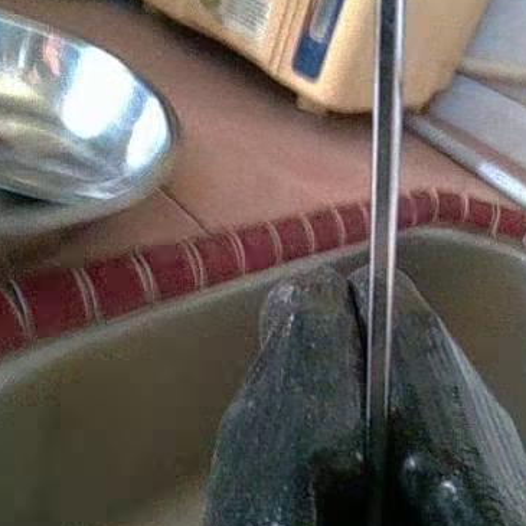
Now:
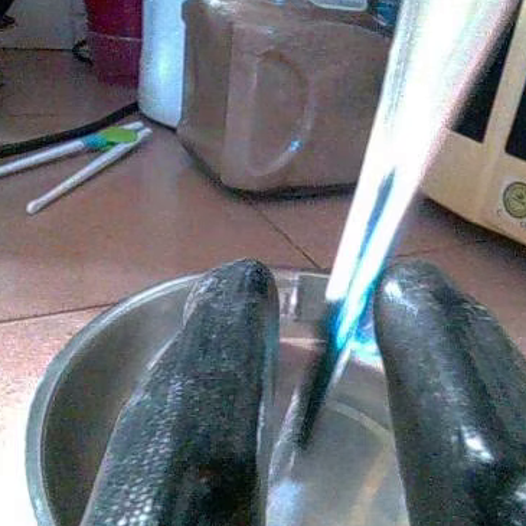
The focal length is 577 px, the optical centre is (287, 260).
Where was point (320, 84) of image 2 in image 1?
out of view
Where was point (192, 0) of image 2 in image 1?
out of view
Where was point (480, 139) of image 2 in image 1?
out of view
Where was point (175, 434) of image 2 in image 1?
on the gripper
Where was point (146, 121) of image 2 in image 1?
out of view
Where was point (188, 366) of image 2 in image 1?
on the gripper
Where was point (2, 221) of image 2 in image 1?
out of view
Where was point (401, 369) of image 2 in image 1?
on the gripper
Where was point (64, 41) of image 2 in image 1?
out of view
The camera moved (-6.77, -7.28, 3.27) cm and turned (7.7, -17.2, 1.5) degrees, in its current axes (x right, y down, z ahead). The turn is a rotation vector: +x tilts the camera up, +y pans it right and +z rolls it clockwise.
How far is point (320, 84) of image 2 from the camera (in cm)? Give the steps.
Same point in image 1: out of view, so can't triangulate
Depth ~ 32.8 cm
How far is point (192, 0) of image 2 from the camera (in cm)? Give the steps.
Same point in image 1: out of view, so can't triangulate
Depth ~ 34.6 cm
